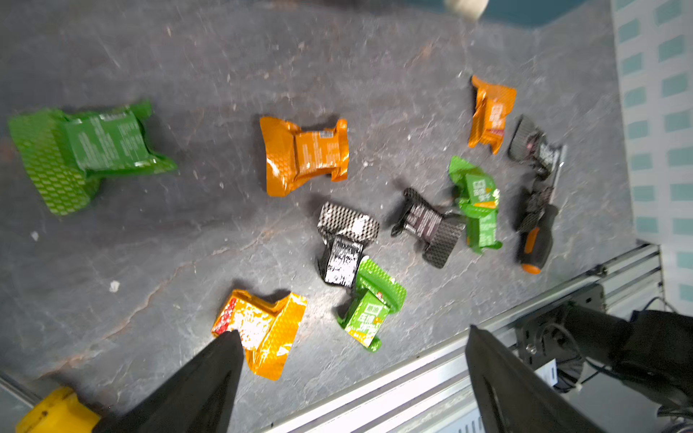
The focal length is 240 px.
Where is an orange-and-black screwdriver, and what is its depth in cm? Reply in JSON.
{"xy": [535, 253], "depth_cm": 32.1}
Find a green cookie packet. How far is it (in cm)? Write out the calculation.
Location: (480, 194)
Opposite edges: (468, 162), (491, 248)
Size in the image = √((491 − 468)² + (248 − 162)²) = 89 px
Real size ≈ 10.6 cm
Depth = focal length × real size ÷ size in the image = 240 × 10.6 ÷ 89 = 28.6 cm
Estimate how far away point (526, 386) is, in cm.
6.5
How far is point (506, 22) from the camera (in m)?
0.341
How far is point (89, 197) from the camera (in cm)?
17.5
